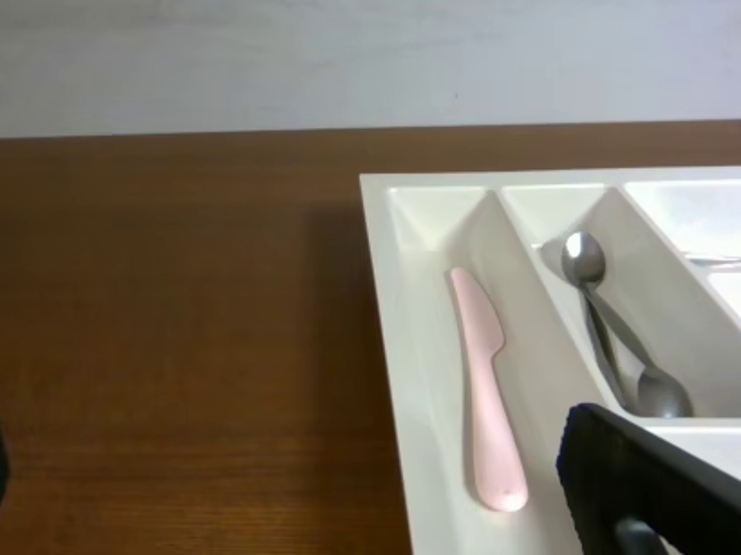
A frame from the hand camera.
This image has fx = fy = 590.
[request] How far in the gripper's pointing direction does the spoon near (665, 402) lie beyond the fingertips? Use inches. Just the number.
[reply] 6.2
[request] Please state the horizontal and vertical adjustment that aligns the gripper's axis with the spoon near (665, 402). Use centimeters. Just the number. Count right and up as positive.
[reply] [19.3, -13.7]
